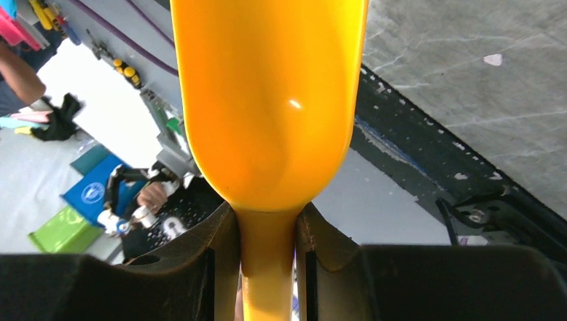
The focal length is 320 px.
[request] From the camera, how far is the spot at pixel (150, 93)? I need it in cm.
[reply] Around 75.8 cm.
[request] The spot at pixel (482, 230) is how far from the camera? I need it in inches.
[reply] Around 12.9 in.
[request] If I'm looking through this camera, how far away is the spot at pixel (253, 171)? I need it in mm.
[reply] 112 mm or so.
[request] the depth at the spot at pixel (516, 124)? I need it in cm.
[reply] It's about 21.4 cm away.
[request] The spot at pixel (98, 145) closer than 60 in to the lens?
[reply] No
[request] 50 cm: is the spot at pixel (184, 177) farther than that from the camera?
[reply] Yes
